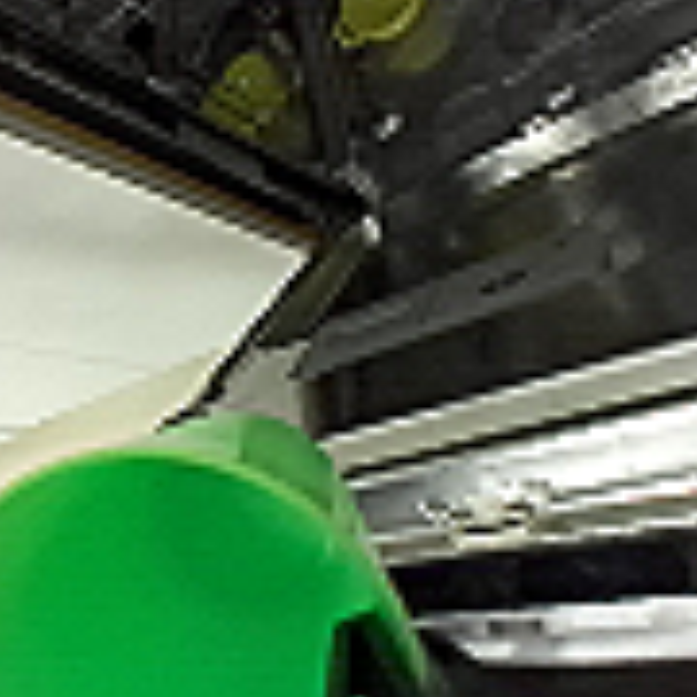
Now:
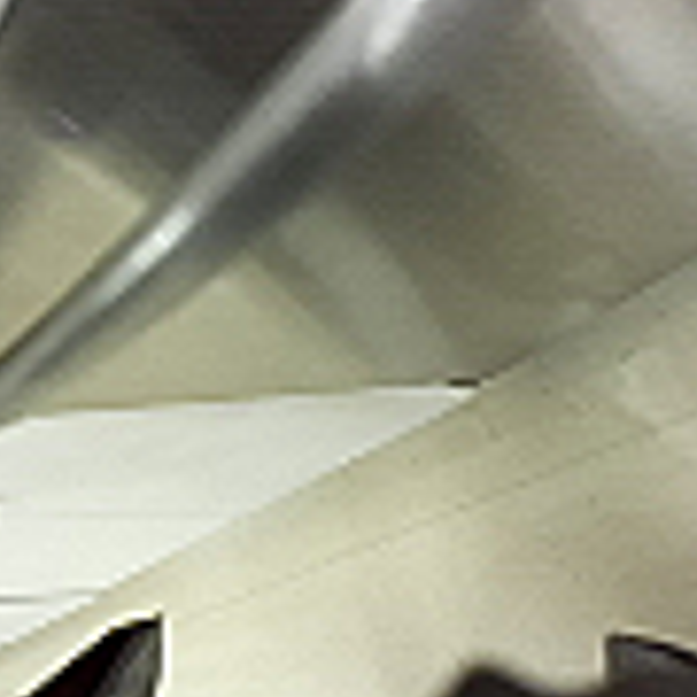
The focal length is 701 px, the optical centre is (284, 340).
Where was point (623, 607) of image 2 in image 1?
hidden
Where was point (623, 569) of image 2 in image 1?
hidden
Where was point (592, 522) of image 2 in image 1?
hidden
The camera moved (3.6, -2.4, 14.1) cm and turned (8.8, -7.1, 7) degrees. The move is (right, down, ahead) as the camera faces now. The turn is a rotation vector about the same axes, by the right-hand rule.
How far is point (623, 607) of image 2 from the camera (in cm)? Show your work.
Same point in image 1: hidden, so can't triangulate
Depth ≈ 78.4 cm
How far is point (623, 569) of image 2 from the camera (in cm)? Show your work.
Same point in image 1: hidden, so can't triangulate
Depth ≈ 79.0 cm
